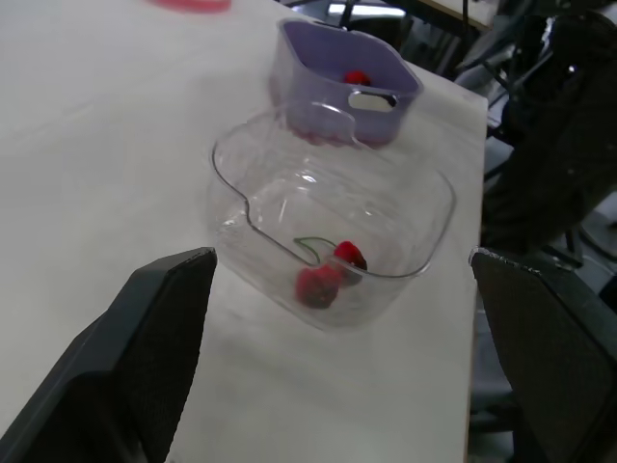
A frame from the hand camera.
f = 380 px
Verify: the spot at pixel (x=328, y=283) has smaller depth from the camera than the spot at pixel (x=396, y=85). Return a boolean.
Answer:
True
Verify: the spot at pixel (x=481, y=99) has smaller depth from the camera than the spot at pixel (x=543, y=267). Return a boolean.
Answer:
False
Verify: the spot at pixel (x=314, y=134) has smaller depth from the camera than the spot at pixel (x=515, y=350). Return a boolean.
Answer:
False
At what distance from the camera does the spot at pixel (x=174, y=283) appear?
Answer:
7.5 cm.
